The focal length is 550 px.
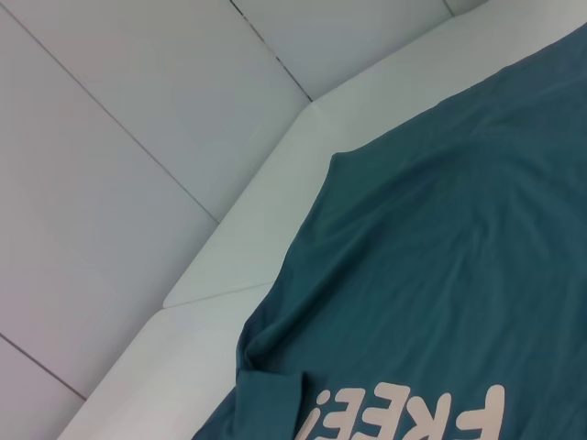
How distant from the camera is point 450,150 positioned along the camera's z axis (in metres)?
0.59

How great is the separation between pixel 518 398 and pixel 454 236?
7.32 inches

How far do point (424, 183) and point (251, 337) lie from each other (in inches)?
9.44

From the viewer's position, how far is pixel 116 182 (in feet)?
3.13

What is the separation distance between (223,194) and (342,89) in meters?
0.32

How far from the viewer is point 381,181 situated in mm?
643

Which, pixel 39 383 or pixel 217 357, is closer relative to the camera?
pixel 217 357

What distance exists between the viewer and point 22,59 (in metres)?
0.88

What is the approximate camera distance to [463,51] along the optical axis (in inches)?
31.56

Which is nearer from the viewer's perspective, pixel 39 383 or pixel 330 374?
pixel 330 374

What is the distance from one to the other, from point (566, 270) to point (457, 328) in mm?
81

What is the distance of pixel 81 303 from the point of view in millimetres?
892

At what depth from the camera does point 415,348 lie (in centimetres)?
41.0

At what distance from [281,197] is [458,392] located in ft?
1.90

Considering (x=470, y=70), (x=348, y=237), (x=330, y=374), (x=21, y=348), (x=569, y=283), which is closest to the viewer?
(x=569, y=283)

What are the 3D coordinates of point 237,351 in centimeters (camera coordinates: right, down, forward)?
(-5.9, 12.4, 53.7)

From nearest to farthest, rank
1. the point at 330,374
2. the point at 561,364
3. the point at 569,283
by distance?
the point at 561,364 < the point at 569,283 < the point at 330,374

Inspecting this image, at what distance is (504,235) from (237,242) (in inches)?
20.61

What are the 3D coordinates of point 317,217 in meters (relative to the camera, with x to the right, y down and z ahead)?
(0.025, -0.006, 0.713)

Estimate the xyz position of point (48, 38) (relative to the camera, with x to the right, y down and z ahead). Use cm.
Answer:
(-40.5, -29.9, 90.8)

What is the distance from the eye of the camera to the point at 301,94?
4.040 feet

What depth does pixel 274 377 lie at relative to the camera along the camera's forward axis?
476 mm

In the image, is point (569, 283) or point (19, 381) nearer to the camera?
point (569, 283)
